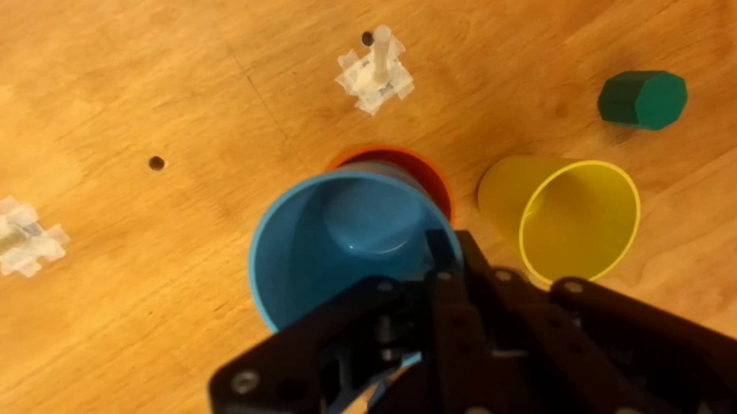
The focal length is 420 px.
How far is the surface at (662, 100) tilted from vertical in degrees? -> 84
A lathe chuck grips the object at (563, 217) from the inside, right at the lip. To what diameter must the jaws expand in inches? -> 2.9
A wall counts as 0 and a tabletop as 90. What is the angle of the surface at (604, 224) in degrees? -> 5
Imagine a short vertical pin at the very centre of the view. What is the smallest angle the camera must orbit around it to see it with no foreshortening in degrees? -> 71
